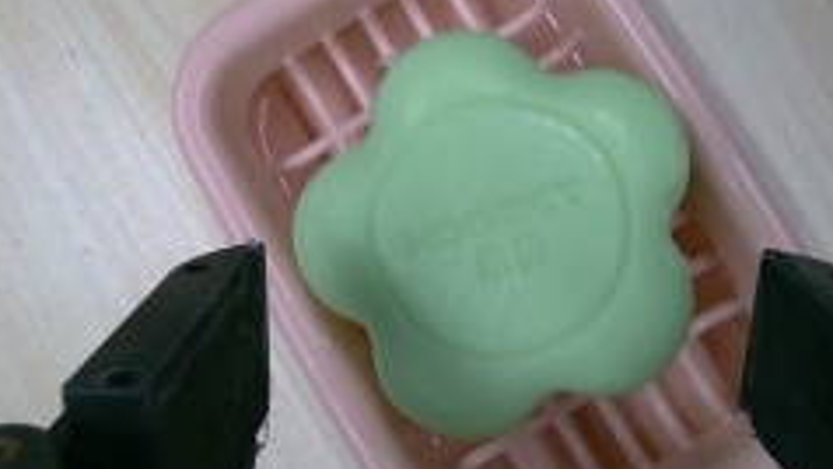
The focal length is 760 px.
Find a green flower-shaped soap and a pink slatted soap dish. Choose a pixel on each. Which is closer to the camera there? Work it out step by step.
Green flower-shaped soap: at (498, 253), depth: about 11.5 cm
Pink slatted soap dish: at (236, 82), depth: about 14.1 cm
Depths: 11.5 < 14.1
Answer: green flower-shaped soap
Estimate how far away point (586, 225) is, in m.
0.114
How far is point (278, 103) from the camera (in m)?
0.154
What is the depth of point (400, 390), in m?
0.119
